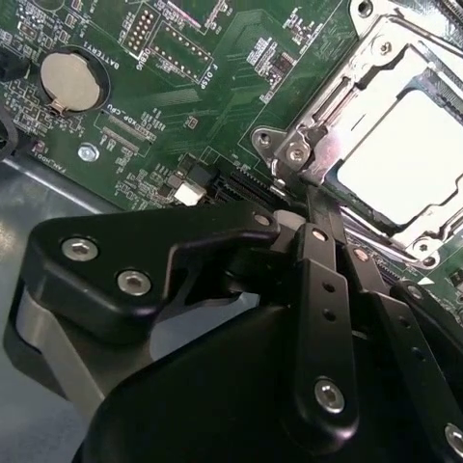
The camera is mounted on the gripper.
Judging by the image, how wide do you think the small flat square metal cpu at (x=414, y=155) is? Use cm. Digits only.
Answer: 4.4
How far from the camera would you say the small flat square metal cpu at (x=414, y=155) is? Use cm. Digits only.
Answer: 14.4
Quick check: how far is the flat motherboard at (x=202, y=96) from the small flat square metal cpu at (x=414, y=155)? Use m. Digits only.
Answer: 0.083
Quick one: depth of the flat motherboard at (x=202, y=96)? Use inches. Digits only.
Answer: 5.6
